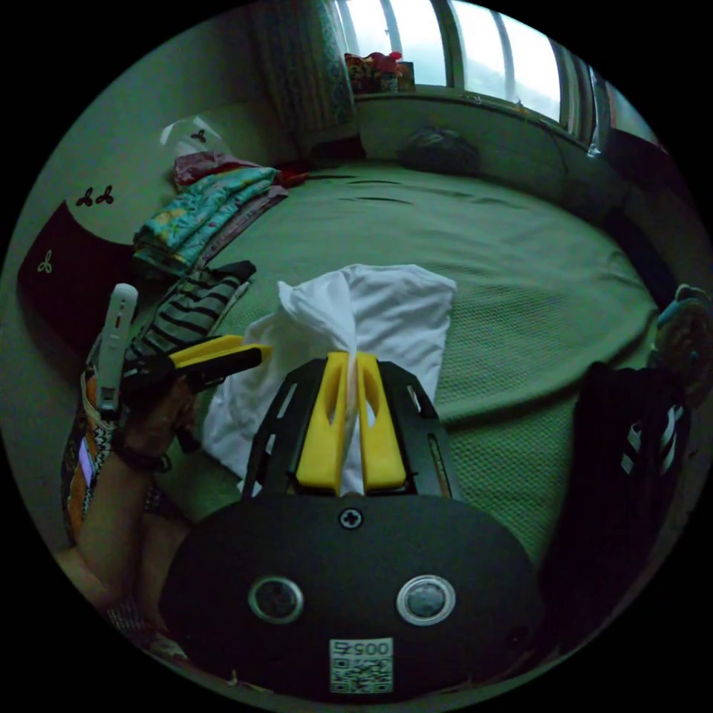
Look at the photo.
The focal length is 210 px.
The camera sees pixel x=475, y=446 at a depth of 19.8 cm.
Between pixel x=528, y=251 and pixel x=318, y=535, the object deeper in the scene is pixel x=528, y=251.
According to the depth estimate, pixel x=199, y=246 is 40.7 cm from the camera.
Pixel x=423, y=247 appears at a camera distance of 35.5 cm.
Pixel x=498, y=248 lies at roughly 34.8 cm from the camera.
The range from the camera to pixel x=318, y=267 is 35.4 cm.
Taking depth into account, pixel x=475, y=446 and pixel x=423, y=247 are 34.9 cm apart.
